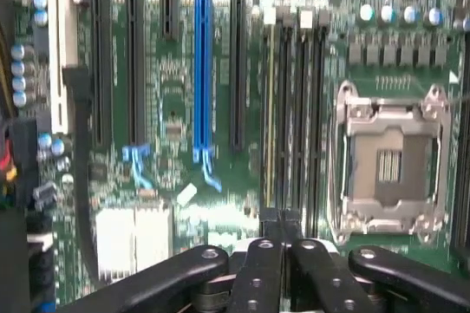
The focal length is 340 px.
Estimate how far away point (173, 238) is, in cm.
21.8
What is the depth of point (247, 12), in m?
0.206
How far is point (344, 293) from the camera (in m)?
0.080
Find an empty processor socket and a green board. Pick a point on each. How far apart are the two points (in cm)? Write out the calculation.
Empty processor socket: at (392, 163), depth ~ 21.4 cm
Green board: at (178, 76), depth ~ 20.9 cm
Offset in the image plane ~ 14.4 cm
Depth offset = 21.4 - 20.9 = 0.5 cm
Distance = sqrt(offset in the image plane**2 + depth offset**2) = sqrt(14.4**2 + 0.5**2) = 14.4 cm
